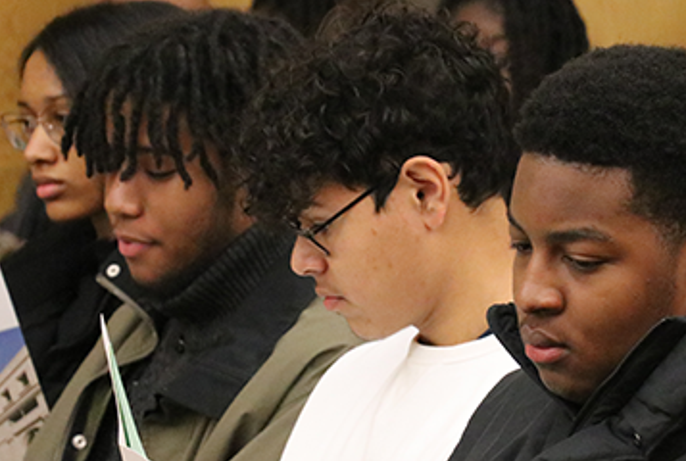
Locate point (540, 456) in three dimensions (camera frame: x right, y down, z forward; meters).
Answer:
(0.18, 0.20, 2.80)

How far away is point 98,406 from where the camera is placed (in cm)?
503

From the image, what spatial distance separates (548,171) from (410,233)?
2.87 ft

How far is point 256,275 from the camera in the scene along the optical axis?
4.62 m

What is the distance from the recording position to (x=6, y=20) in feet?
31.9

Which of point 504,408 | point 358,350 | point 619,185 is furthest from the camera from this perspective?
point 358,350

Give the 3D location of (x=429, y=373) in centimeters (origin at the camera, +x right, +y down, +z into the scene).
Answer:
(11, 17, 376)

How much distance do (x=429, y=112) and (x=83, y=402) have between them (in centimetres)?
148

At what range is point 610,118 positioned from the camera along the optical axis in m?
2.82

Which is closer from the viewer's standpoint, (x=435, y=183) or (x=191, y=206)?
(x=435, y=183)

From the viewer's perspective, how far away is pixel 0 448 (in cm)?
499

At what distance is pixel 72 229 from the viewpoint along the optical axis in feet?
20.5

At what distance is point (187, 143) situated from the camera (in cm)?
462

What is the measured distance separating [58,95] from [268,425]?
1941mm

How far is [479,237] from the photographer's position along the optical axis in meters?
3.79

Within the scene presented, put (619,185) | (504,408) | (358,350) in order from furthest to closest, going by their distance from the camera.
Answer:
1. (358,350)
2. (504,408)
3. (619,185)

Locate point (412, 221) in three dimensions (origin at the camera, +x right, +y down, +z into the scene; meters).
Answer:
(0.08, -0.01, 3.74)

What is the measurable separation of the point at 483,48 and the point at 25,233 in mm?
4470

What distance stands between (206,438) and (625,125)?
1.69m

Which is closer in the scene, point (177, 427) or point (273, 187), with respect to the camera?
point (273, 187)

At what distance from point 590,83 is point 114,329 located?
8.32ft

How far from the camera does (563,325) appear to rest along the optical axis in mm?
2825
